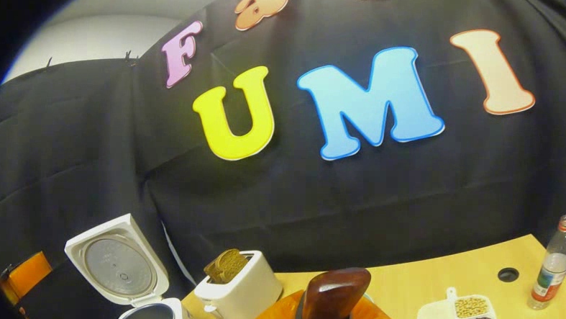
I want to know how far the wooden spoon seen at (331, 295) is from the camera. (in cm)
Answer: About 7.6 centimeters.
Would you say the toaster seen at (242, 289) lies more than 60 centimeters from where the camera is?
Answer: no
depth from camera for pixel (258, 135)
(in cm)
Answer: Estimated at 69.2 centimeters.
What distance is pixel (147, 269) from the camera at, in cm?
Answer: It's 38.8 centimeters away.
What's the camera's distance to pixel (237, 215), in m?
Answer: I'd estimate 0.765 meters.
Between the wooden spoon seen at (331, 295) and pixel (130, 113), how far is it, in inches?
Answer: Roughly 45.6 inches.
